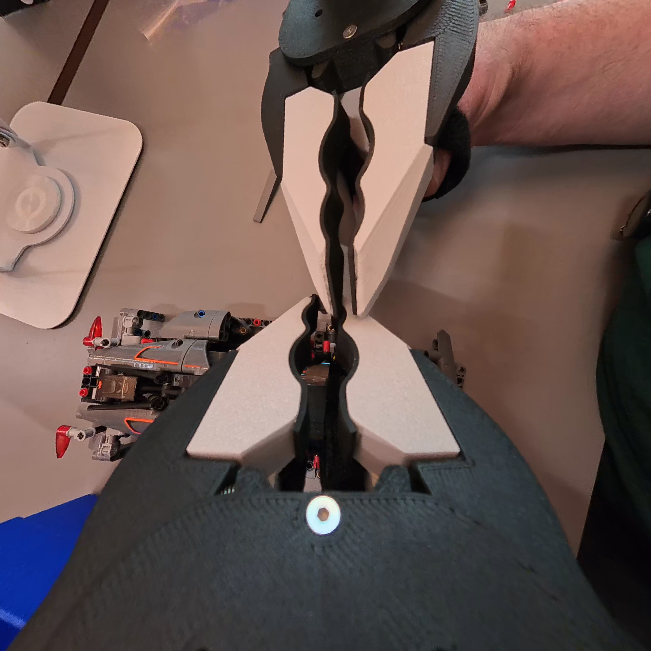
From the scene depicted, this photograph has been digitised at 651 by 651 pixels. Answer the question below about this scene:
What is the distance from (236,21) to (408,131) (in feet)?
1.107

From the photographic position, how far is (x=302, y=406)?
7.5 centimetres

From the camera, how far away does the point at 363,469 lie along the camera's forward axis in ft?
0.578

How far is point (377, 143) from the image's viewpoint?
4.03 inches

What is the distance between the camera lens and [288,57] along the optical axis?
0.123 meters

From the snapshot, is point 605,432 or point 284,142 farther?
point 605,432

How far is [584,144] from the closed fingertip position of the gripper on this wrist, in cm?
26.3

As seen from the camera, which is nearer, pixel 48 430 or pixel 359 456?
pixel 359 456

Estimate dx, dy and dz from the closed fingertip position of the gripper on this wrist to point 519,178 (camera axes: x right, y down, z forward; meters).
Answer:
(0.163, -0.108, 0.078)

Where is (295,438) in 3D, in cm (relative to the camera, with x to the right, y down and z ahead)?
(-0.8, 2.9, 7.0)

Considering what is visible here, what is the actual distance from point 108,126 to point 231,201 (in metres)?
0.166

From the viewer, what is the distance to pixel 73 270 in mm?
268

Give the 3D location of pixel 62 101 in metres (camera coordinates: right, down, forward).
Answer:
(-0.292, -0.249, 0.303)

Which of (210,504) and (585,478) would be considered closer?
(210,504)

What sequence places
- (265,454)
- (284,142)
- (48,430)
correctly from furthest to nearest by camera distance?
(48,430)
(284,142)
(265,454)

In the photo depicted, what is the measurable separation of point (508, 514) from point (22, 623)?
0.219 metres

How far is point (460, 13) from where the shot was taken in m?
0.096

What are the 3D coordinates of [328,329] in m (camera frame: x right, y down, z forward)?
(0.002, 0.003, 0.197)

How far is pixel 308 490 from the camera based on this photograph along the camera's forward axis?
0.218m

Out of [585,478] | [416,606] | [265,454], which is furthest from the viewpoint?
[585,478]

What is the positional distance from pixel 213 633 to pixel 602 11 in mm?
301

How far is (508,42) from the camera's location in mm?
150

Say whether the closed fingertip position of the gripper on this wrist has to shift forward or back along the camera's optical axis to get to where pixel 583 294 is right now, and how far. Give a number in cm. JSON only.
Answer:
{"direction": "forward", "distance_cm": 6.0}

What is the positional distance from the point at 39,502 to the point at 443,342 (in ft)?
1.222

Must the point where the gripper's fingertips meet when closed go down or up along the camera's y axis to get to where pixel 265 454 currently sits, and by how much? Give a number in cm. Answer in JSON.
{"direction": "down", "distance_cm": 4.7}

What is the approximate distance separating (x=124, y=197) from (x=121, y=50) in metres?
0.177

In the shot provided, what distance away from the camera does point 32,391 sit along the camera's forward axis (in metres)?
0.260
